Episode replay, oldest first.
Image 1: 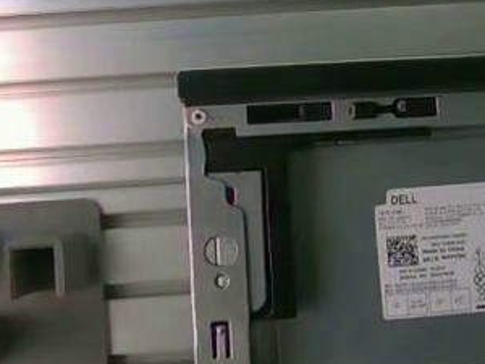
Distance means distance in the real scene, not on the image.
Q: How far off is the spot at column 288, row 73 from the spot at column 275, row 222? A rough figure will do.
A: ~5 centimetres
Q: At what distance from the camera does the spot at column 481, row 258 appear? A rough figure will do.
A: ~21 centimetres
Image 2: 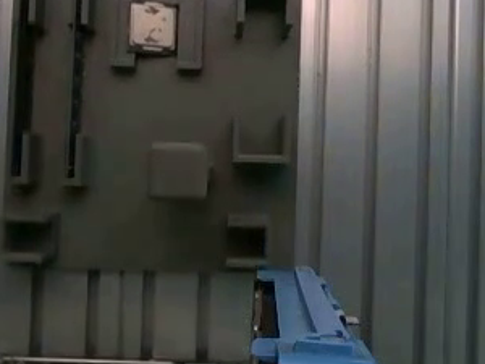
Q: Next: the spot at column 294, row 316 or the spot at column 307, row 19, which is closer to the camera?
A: The spot at column 294, row 316
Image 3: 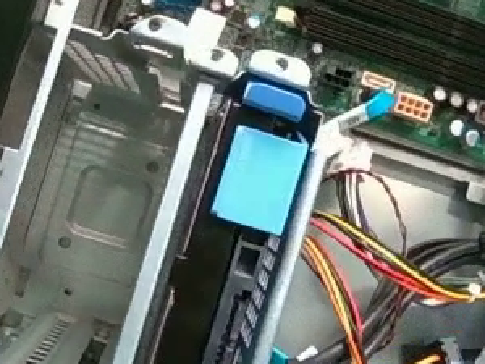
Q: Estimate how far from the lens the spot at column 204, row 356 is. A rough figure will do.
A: ~18 centimetres
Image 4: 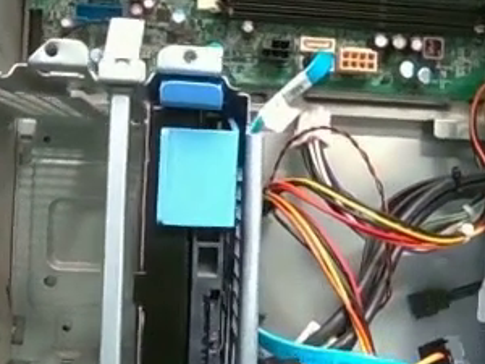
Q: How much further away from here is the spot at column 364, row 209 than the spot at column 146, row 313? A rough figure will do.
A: ~9 centimetres
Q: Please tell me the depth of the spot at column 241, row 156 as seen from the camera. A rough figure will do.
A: ~18 centimetres
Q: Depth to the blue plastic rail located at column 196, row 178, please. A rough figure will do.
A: ~17 centimetres
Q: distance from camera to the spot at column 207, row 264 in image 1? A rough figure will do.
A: ~20 centimetres
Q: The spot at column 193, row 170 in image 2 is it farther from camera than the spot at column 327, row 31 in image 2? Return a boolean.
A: False
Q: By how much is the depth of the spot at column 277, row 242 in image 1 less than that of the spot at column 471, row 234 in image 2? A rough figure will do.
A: 27 centimetres
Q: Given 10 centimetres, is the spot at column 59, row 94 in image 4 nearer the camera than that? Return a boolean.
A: False
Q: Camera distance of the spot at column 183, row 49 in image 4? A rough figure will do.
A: ~17 centimetres
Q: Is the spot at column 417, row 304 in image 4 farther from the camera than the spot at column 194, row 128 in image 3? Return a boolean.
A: True
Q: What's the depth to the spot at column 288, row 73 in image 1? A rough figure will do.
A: ~20 centimetres
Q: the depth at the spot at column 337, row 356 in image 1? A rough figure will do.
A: ~21 centimetres
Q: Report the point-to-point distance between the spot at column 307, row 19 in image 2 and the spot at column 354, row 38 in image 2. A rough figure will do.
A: ~4 centimetres
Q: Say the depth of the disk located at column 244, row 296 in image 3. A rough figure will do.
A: ~18 centimetres
